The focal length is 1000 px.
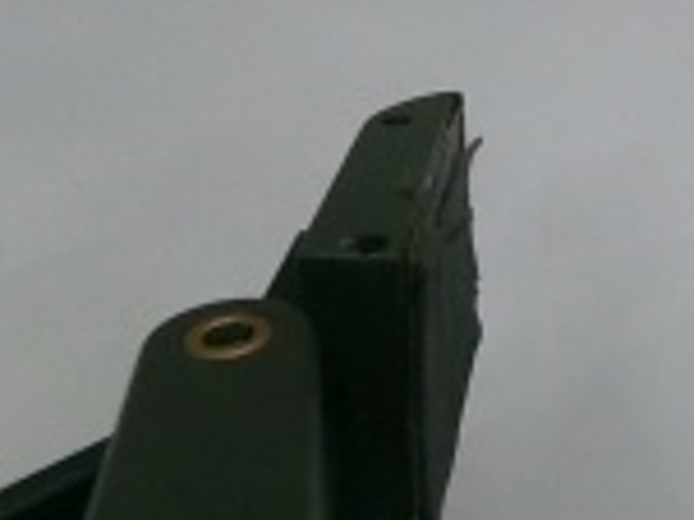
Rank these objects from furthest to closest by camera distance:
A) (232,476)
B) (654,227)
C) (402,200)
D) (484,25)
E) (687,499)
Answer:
(484,25), (654,227), (687,499), (402,200), (232,476)

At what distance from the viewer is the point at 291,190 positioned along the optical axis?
6.45 inches

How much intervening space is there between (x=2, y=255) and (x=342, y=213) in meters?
0.083

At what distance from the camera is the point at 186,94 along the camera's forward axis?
0.567 ft

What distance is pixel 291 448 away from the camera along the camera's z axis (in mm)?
68

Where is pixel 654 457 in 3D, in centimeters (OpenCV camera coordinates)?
(4.5, 2.9, 14.2)

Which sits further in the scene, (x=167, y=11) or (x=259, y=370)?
(x=167, y=11)

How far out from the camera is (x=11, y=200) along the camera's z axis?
16.1 cm

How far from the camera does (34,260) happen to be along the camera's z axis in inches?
6.13

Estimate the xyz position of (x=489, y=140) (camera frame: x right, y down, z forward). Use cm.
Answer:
(2.5, -2.1, 17.1)

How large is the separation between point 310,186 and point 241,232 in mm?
13

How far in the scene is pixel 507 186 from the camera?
0.166 meters

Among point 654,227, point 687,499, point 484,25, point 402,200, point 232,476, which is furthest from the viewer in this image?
point 484,25

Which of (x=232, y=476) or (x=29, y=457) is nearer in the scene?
(x=232, y=476)

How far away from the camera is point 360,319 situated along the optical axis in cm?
8.2

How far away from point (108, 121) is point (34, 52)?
0.062 feet

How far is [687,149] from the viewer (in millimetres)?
173

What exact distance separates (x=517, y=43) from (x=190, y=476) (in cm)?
13.5

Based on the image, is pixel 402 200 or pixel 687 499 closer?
pixel 402 200

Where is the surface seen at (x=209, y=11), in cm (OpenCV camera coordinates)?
(-2.3, -4.4, 18.3)

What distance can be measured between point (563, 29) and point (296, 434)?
0.450 feet

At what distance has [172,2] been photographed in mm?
184

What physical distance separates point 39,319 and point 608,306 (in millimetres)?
82
